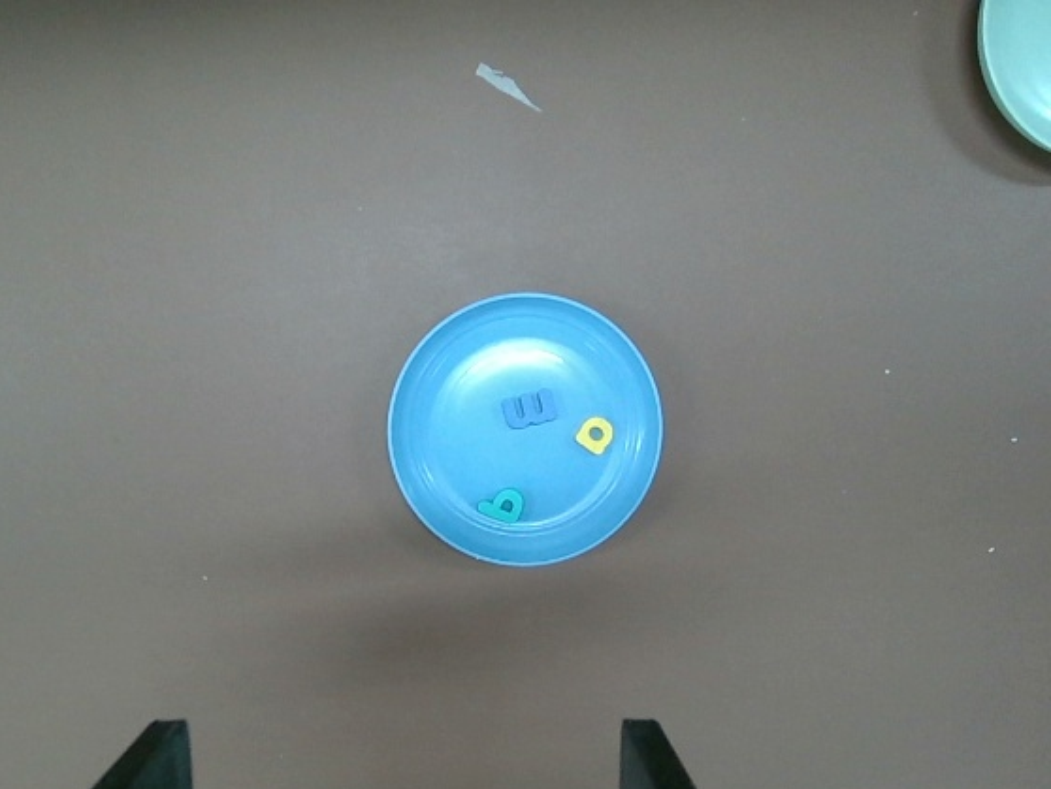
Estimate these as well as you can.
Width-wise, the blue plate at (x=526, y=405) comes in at 19.8 cm.
